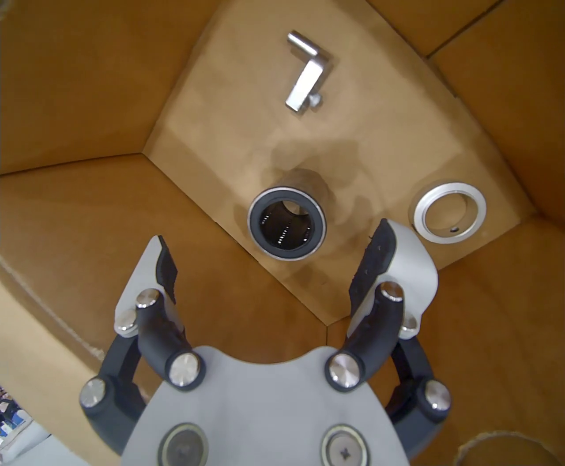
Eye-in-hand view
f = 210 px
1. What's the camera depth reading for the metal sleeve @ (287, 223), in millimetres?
approx. 168mm
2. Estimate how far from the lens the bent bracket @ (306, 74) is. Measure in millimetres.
approx. 136mm
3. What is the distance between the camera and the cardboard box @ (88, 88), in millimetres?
approx. 126mm
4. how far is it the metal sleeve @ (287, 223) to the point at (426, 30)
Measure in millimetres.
approx. 149mm
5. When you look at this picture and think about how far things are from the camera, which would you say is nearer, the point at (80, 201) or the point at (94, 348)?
the point at (94, 348)
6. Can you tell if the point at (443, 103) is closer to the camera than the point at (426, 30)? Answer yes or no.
no
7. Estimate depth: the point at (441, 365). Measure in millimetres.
approx. 130mm
